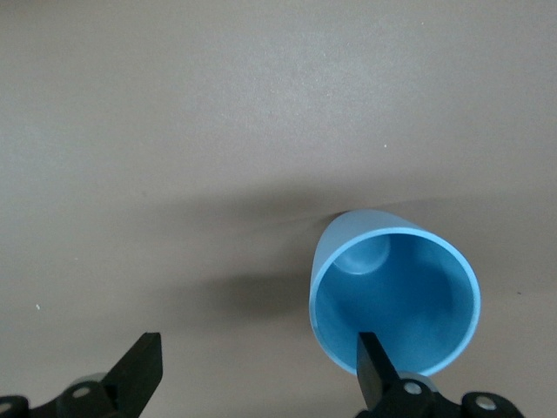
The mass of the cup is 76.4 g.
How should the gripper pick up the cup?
It should place one finger inside the rim and one outside, then close gently on the wall.
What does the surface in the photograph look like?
It is a plain, smooth, greyish-beige surface with a few tiny specks.
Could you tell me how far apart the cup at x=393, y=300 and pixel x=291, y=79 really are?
Roughly 0.167 m.
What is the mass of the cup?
76.4 g
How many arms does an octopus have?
An octopus has eight arms.
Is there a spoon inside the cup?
No, there is not.
